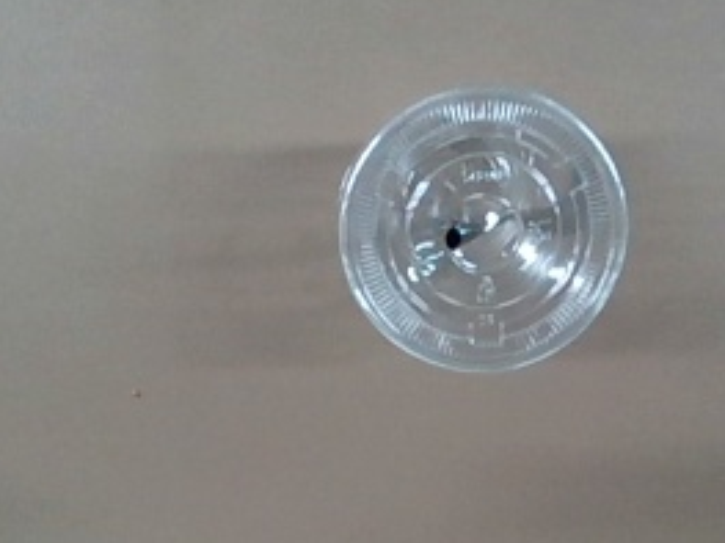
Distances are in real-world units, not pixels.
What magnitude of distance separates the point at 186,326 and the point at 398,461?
12.4 cm

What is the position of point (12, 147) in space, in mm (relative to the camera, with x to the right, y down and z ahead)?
(-161, -56, 506)

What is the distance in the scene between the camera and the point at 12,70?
50.0cm

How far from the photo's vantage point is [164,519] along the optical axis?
535 mm

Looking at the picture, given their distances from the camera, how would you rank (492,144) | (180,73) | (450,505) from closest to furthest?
(492,144)
(180,73)
(450,505)

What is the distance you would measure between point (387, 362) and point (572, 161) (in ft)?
0.604

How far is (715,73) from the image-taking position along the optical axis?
49.9 cm

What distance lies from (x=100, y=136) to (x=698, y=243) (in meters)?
0.287

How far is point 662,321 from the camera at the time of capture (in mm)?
517

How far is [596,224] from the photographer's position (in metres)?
0.371

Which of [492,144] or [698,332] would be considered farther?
[698,332]

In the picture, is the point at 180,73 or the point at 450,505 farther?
the point at 450,505

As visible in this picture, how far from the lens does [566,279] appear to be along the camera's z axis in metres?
0.372

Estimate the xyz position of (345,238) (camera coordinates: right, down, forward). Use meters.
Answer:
(-0.005, -0.011, 0.372)

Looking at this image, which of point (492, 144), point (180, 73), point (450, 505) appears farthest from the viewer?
point (450, 505)

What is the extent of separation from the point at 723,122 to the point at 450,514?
0.232 metres

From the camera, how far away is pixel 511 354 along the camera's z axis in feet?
1.232

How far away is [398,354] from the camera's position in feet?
1.707

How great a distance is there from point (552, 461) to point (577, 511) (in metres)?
0.030

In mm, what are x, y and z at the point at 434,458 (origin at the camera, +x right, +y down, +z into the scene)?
(36, 95, 529)

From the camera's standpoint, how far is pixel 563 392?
52.4 cm

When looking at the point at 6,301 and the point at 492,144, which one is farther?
the point at 6,301

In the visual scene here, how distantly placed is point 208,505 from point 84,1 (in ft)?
0.808
